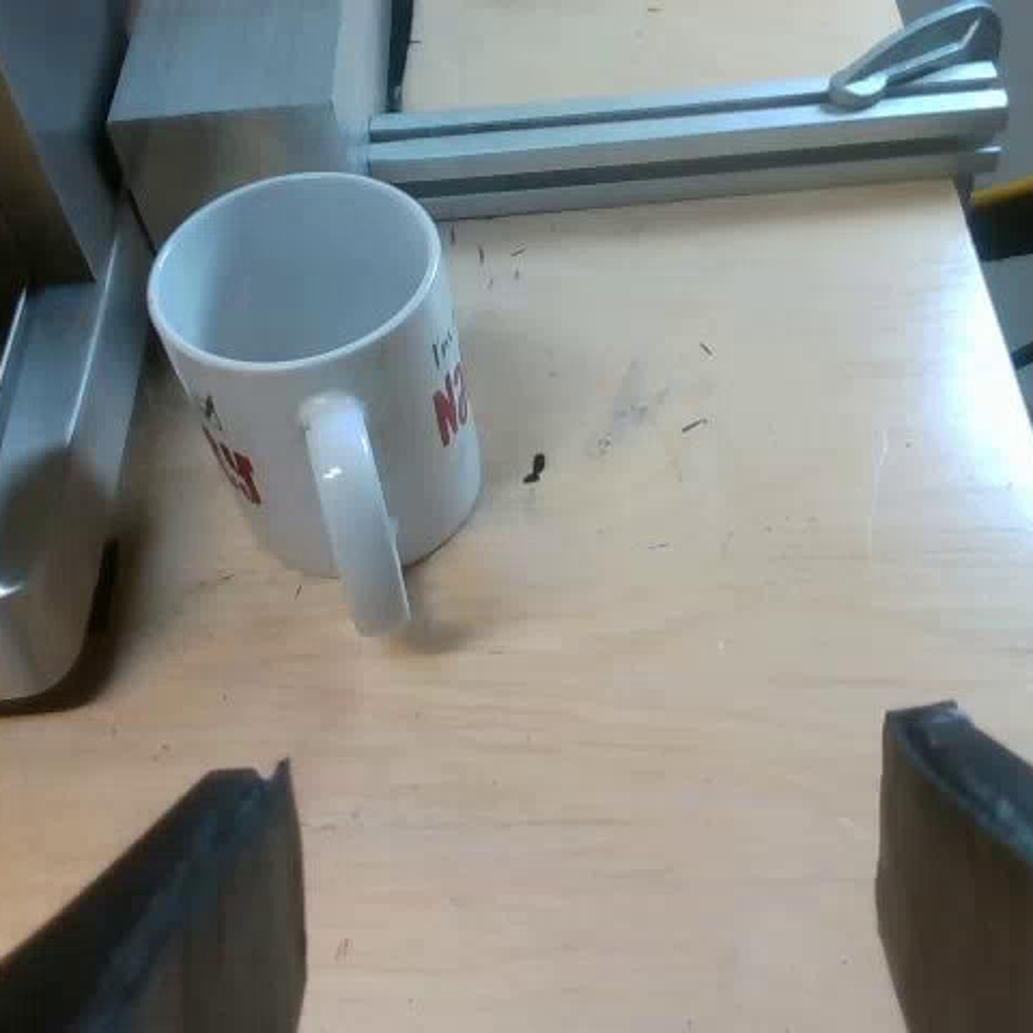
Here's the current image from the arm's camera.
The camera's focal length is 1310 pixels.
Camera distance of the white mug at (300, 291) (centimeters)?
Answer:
Approx. 41.3 cm.
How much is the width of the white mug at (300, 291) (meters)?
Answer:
Approx. 0.076 m.
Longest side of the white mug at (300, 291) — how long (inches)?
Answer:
Approx. 4.8 in.
